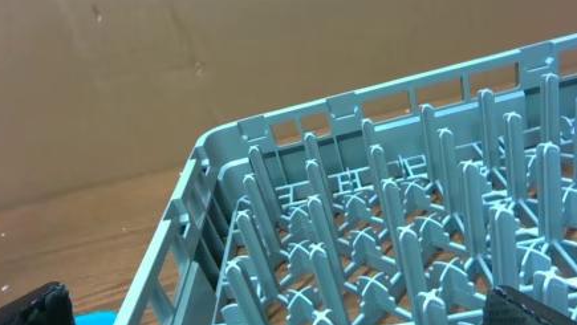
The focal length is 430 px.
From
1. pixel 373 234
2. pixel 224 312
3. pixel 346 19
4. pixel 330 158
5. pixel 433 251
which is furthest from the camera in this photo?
pixel 346 19

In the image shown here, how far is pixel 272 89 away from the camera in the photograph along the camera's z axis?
604 mm

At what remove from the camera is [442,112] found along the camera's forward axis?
1.422 ft

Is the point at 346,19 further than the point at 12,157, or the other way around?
the point at 12,157

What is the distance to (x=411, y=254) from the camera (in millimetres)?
258

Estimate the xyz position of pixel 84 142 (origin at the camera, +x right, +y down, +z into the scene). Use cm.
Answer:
(-31.4, -3.1, 65.0)

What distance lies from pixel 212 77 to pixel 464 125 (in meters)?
0.336

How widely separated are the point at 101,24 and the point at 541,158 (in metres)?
0.534

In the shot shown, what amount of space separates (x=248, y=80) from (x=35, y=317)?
0.538 meters

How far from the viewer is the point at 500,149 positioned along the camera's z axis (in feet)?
1.422

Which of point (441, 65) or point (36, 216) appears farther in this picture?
point (36, 216)

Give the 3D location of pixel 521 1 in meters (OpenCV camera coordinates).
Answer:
(0.294, -0.203, 0.541)

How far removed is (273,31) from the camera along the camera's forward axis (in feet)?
1.856

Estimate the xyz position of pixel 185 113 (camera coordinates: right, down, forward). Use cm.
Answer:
(-15.1, -7.2, 62.4)

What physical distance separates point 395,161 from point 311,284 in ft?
0.538

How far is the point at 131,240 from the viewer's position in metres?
0.509

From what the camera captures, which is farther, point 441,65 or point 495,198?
point 441,65

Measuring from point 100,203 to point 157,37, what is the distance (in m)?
0.254

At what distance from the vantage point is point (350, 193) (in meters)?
0.457

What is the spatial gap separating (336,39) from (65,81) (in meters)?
0.388

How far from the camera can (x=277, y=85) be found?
601 millimetres

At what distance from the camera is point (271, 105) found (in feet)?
2.018

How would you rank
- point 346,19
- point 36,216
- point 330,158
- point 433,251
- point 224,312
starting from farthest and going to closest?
point 36,216
point 346,19
point 330,158
point 433,251
point 224,312
